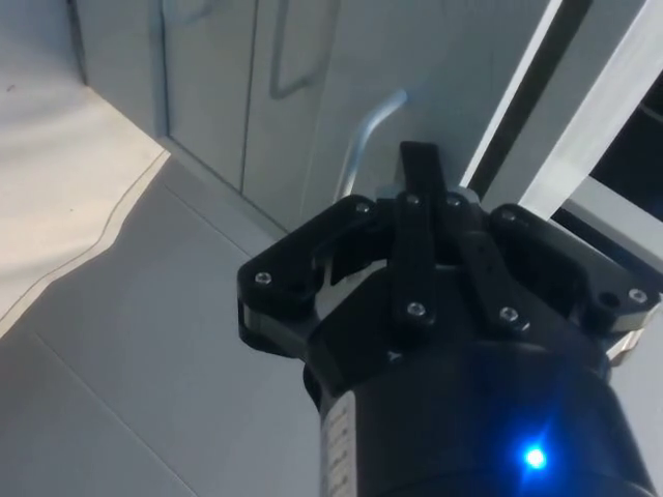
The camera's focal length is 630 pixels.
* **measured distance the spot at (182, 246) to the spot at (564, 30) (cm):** 115.2
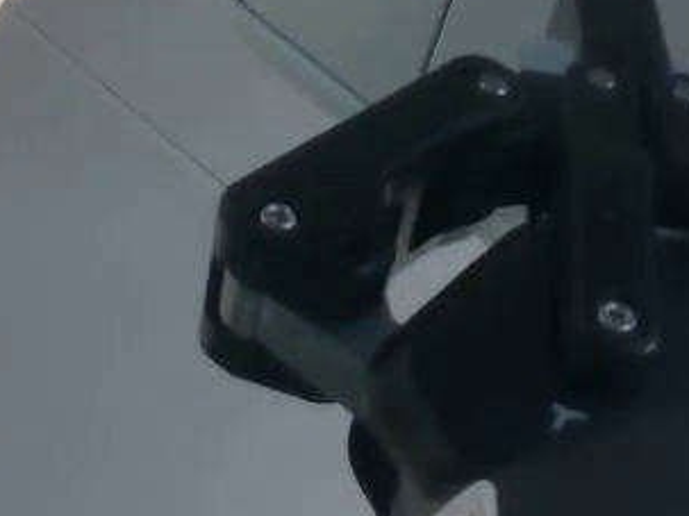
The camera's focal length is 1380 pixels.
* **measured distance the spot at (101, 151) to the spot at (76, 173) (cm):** 3.2
